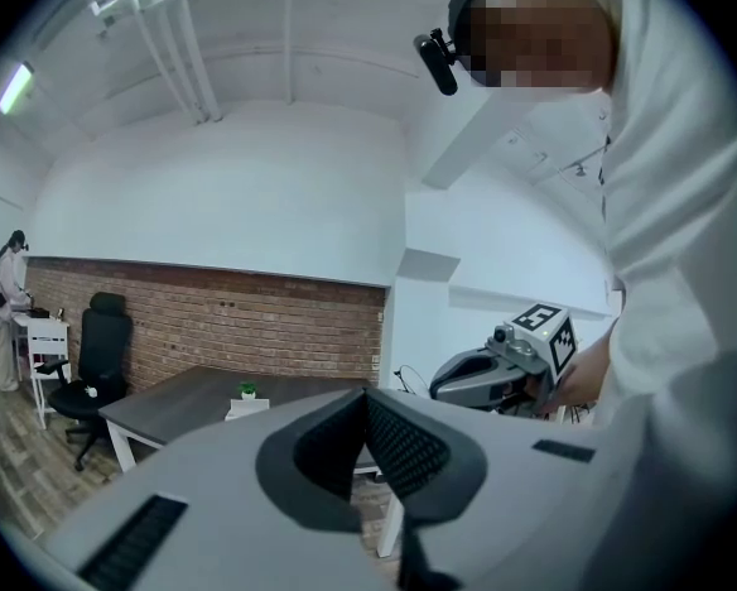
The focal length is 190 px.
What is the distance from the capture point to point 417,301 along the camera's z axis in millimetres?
1230

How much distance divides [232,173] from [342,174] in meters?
0.816

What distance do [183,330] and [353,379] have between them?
4.156 ft

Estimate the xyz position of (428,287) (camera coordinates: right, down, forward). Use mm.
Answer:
(405, -55, 1260)

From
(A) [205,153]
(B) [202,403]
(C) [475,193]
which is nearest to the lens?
(B) [202,403]

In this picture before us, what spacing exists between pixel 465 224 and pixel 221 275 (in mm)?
1923

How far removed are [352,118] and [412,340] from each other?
193.6 centimetres

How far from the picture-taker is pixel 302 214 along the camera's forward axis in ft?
3.786

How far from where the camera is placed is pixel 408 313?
1.205m

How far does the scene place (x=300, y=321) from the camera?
1.225 metres

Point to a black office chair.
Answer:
[88,374]

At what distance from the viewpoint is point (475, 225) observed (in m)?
1.502

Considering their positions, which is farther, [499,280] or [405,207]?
[499,280]

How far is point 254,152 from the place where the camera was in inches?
43.36

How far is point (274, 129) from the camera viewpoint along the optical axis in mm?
1155

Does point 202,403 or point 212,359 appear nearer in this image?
point 202,403

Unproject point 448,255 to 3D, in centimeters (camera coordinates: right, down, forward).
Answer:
(50.7, -25.0, 114.6)

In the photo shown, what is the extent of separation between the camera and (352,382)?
3.949 feet
